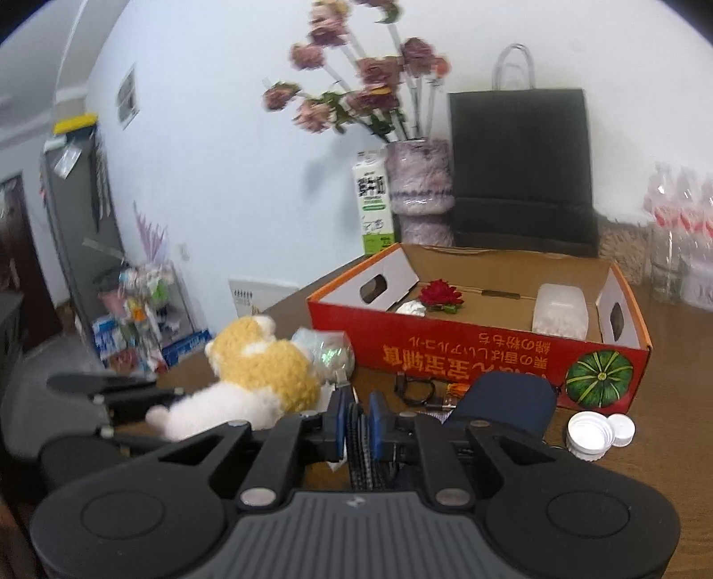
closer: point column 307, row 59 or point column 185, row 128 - Point column 307, row 59
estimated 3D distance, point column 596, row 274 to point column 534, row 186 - 19.7 cm
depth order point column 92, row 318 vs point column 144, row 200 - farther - Point column 92, row 318
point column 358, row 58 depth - 62.2 cm
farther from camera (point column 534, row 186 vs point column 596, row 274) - Point column 534, row 186
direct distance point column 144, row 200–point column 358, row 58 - 162.9 cm
